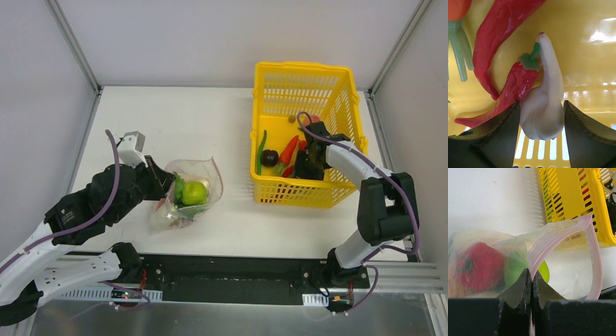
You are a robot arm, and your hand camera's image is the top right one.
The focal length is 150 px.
Q1. What's the fingertip-to-target distance if the target is the small red chilli @ (517,82)? Roughly is fine. Spell it out.
A1. Three centimetres

Q2. How far past the fingertips, in the pointing direction, is the long red chilli @ (493,38)? Roughly is fine. Spell it out.
A2. Two centimetres

Q3. Tell me the sideways offset of the long red chilli @ (493,38) relative to the end effector. Roughly is fine. Spell it out.
A3. Left by three centimetres

